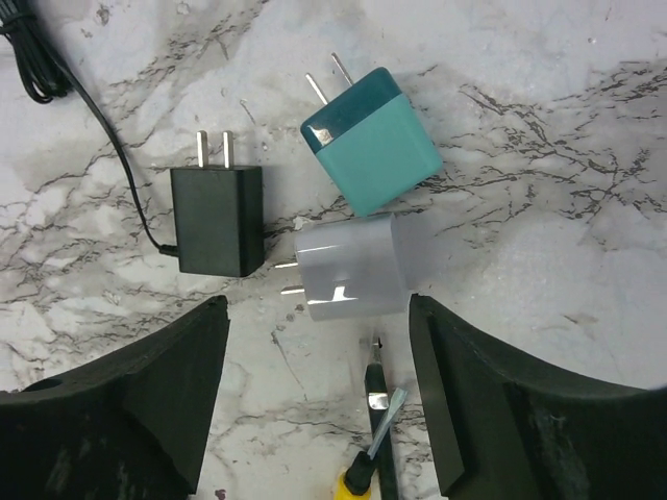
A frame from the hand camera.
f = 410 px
depth from camera for the surface at (650, 192) Answer: 16.5 centimetres
Give me the direct distance from the surface at (167, 190) to the surface at (245, 320). Answer: 7.9 centimetres
So how far away from us is the surface at (51, 479) in this picture? Answer: 6.0 centimetres
